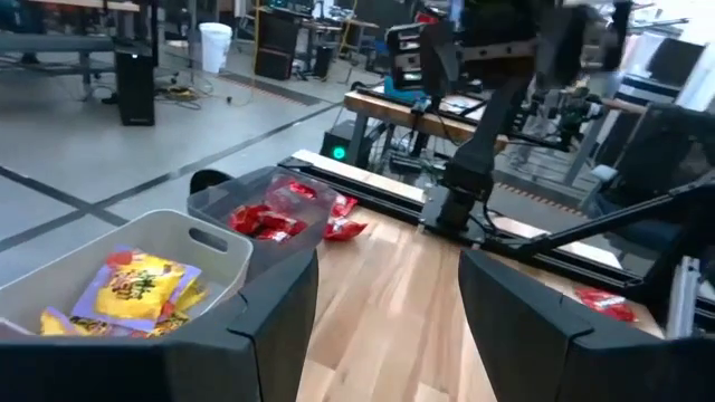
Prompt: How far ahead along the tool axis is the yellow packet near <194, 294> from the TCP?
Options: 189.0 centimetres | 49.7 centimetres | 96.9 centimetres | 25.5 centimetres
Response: 25.5 centimetres

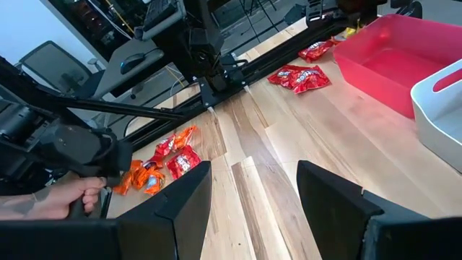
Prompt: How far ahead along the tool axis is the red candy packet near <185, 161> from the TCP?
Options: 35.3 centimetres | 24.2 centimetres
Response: 35.3 centimetres

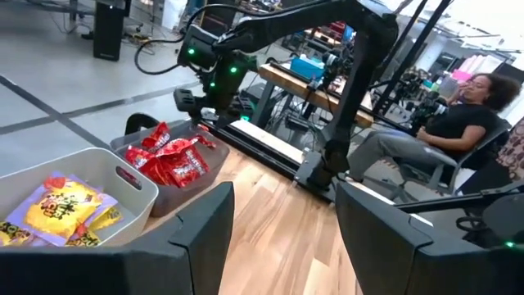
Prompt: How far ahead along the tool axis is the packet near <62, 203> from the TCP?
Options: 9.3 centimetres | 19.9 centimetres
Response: 19.9 centimetres

